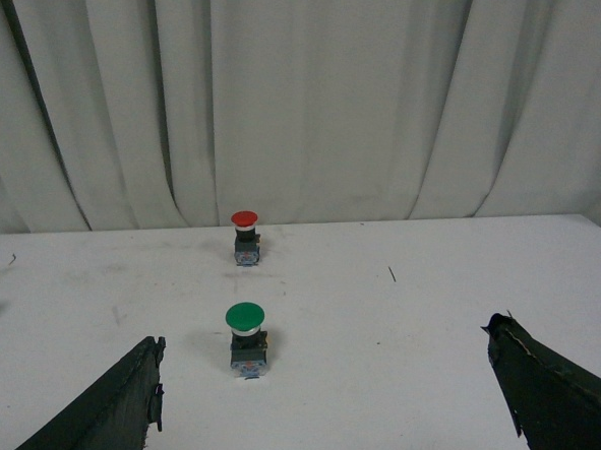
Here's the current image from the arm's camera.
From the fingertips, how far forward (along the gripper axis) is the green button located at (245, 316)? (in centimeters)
23.5

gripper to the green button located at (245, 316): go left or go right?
left

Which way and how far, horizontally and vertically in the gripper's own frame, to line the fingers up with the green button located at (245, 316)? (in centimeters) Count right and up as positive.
[-3.9, -18.8]

